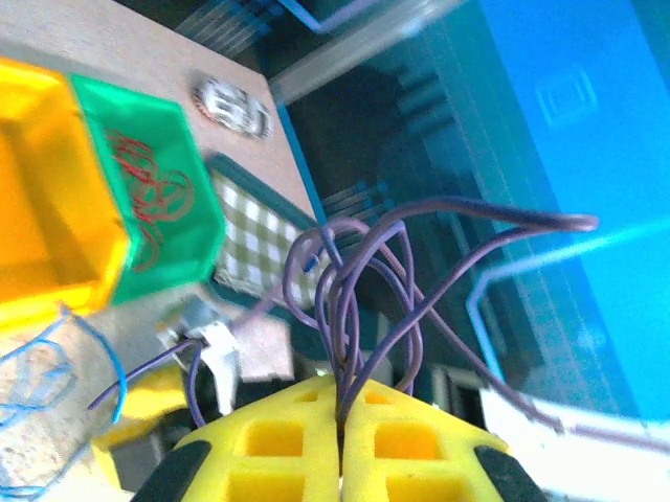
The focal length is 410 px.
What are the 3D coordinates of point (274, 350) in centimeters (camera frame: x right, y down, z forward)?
(-8.1, 13.5, 54.6)

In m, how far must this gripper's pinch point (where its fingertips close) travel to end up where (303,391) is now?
0.015

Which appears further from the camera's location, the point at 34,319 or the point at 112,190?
the point at 112,190

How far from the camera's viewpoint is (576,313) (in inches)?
27.28

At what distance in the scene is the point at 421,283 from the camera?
793 millimetres

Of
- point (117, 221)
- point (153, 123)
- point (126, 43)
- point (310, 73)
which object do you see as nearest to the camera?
point (117, 221)

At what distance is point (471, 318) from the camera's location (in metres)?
0.763

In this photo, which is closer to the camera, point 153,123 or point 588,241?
point 153,123

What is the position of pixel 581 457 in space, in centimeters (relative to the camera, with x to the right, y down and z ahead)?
(18.0, 15.2, 29.5)

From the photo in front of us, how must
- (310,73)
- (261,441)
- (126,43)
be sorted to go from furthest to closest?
(310,73) > (126,43) > (261,441)

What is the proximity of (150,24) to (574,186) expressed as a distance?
27.30 inches

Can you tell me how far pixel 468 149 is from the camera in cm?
73.6

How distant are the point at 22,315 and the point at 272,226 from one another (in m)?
0.386

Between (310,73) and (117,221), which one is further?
(310,73)

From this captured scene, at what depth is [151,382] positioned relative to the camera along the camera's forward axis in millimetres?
338

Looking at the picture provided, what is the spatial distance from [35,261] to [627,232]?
78.4 centimetres

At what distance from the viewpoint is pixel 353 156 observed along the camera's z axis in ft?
2.703

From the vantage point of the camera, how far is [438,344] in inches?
31.10

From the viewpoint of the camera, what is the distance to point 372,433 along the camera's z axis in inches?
2.67

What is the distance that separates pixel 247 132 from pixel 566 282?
592 millimetres

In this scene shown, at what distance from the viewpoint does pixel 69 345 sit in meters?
0.322

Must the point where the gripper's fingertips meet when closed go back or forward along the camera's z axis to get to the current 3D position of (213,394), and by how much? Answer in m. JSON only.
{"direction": "forward", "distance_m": 0.205}

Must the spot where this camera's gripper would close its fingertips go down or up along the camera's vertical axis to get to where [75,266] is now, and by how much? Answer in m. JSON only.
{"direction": "up", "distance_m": 0.022}

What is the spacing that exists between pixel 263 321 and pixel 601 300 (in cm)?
55.8

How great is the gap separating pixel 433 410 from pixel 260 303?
481 millimetres

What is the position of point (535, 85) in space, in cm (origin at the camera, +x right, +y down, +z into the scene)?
(33.8, -27.9, 68.1)

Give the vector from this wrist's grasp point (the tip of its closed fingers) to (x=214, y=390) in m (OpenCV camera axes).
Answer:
(-0.091, 0.070, 0.208)
